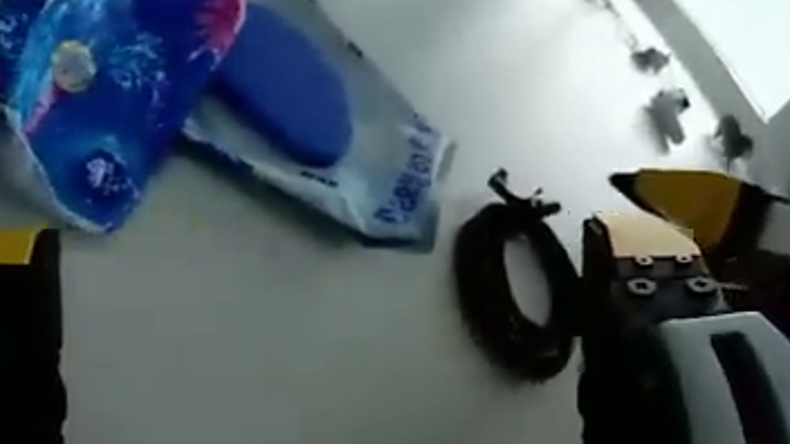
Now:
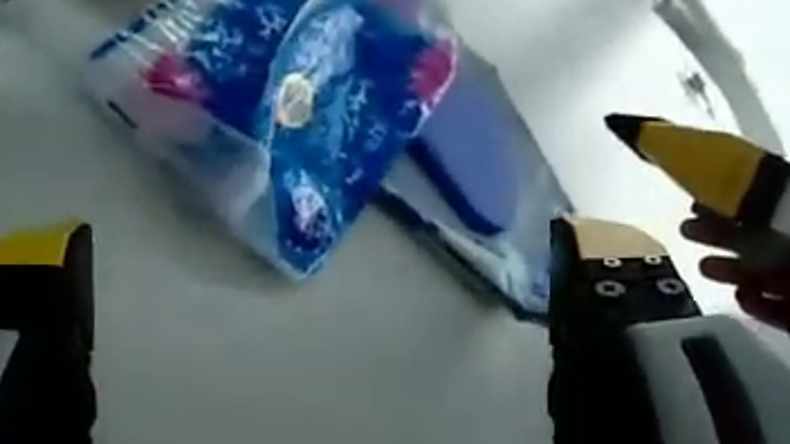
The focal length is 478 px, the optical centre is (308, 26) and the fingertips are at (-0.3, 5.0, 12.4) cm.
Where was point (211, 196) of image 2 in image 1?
[6, 171]
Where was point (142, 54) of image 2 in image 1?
out of view
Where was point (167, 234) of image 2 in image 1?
out of view
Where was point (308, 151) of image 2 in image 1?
[92, 112]
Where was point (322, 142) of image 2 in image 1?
[107, 102]
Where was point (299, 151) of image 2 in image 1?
[82, 114]
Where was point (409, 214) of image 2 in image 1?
[219, 157]
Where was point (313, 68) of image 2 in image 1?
[88, 34]
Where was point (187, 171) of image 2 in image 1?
out of view
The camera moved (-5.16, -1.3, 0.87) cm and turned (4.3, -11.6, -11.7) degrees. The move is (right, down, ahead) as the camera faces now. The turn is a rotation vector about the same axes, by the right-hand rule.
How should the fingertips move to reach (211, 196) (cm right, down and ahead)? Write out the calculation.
Same point in image 1: (6, 171)
Lens distortion: too large to triangulate
Estimated depth ≈ 13.3 cm
Right of the camera ≈ -2.9 cm
Down from the camera ≈ 5.0 cm
Offset = (right, down, depth) - fingertips = (-2.9, 5.0, 13.3) - (-0.3, 5.0, 12.4) = (-2.6, 0.0, 0.9) cm
If I closed now, would that point be between the fingertips? maybe
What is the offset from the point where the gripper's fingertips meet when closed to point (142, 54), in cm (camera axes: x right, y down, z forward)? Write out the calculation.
Same point in image 1: out of view, so can't triangulate
Estimated depth ≈ 16.0 cm
Right of the camera ≈ -5.8 cm
Down from the camera ≈ 1.0 cm
Offset = (right, down, depth) - fingertips = (-5.8, 1.0, 16.0) - (-0.3, 5.0, 12.4) = (-5.5, -4.0, 3.6) cm
If I closed now, would that point be between the fingertips? no
